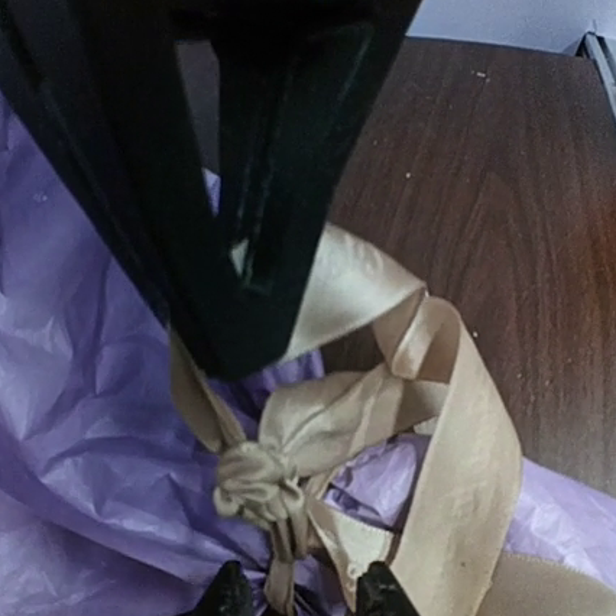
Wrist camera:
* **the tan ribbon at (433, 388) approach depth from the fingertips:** 4 cm.
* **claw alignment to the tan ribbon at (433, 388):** Right by 3 cm, up by 2 cm.
